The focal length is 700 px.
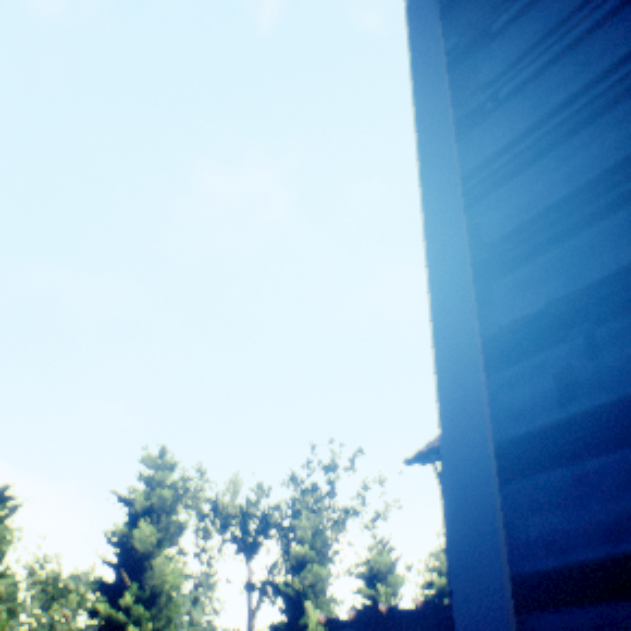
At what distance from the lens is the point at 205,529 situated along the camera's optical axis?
5542 centimetres

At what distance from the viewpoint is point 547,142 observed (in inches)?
60.2

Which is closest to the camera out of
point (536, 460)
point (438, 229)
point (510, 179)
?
point (536, 460)

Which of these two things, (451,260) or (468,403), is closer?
(468,403)

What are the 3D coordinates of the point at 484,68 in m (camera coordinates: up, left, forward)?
(0.66, -0.45, 1.81)

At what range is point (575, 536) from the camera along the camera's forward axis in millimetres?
1192

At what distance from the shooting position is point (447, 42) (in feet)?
6.57

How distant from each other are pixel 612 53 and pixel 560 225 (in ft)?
1.27

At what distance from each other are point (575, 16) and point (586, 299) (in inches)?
28.1

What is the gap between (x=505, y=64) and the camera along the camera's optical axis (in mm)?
1739

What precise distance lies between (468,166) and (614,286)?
588 millimetres

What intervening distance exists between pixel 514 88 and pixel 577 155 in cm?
33

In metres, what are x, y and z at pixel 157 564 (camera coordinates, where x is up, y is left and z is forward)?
(-11.71, 7.48, 33.57)

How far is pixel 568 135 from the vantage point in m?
1.48

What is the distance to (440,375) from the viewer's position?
1.57 meters

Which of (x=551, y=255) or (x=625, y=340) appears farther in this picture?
(x=551, y=255)

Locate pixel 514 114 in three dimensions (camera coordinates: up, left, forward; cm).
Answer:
(49, -48, 165)

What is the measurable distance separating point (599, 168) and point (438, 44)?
825 mm

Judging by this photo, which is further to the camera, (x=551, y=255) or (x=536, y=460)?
(x=551, y=255)

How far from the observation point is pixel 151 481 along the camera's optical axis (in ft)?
117

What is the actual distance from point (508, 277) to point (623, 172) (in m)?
0.31

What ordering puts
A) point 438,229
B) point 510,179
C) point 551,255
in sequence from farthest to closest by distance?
point 438,229 → point 510,179 → point 551,255

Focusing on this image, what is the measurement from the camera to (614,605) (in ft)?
3.61
